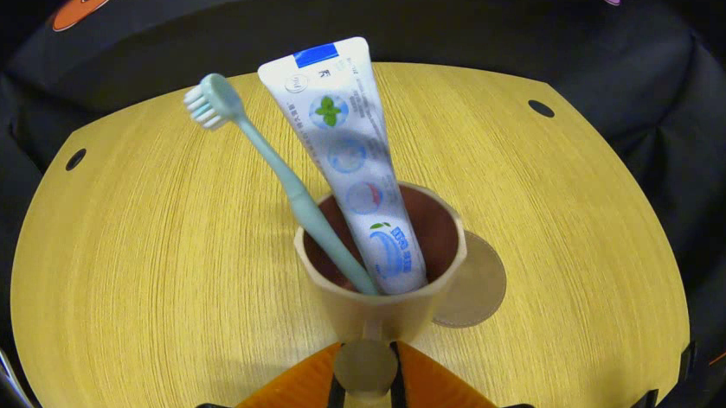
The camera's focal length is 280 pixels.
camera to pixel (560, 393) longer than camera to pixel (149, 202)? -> No
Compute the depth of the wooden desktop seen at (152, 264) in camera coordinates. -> 23.1 cm
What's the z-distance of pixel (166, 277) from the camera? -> 22.5 cm
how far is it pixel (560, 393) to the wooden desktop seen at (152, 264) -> 46.8 cm
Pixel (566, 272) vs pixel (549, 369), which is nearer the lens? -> Pixel (549, 369)
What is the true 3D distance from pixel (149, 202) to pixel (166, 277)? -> 12.6 cm
